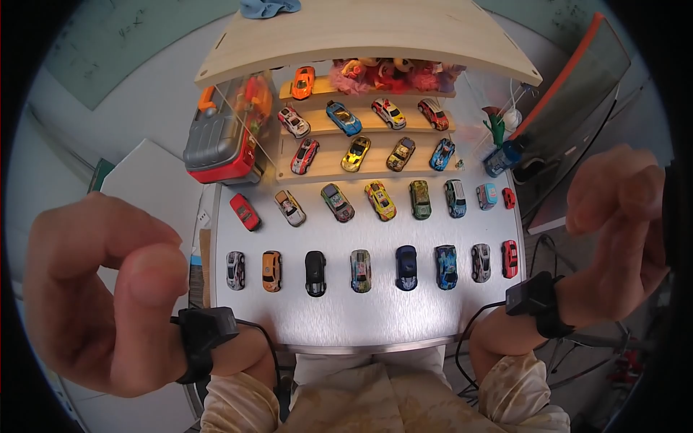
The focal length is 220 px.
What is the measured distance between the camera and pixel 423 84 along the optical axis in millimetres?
281

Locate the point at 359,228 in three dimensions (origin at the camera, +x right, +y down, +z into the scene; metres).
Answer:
(0.026, 0.020, 0.349)

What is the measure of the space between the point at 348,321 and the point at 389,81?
0.377m

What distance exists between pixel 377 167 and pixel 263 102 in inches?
8.89

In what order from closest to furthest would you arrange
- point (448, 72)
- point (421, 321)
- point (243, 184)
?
point (448, 72) → point (421, 321) → point (243, 184)

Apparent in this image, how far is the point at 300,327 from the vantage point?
0.318 meters

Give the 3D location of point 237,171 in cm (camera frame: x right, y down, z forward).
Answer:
(-15.4, -6.4, 29.4)

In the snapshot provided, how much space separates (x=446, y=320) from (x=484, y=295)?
0.274 ft

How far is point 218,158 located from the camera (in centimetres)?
26.1

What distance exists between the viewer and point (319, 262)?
32.6 centimetres

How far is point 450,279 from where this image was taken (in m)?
0.307

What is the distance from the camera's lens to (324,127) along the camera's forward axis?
1.106ft

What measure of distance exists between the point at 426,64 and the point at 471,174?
8.44 inches

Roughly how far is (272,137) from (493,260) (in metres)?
0.463

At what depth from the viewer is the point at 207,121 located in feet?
0.870

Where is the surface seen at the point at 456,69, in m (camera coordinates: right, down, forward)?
(0.164, -0.213, 0.239)

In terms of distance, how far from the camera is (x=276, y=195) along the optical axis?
1.149ft

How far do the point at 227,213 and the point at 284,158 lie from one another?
14.9 centimetres

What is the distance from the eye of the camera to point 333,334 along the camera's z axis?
31.3 cm

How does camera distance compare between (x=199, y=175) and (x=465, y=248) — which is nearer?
(x=199, y=175)

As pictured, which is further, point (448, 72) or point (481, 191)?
point (481, 191)

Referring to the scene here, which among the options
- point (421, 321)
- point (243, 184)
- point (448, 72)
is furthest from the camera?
point (243, 184)

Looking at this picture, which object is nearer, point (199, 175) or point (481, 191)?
point (199, 175)
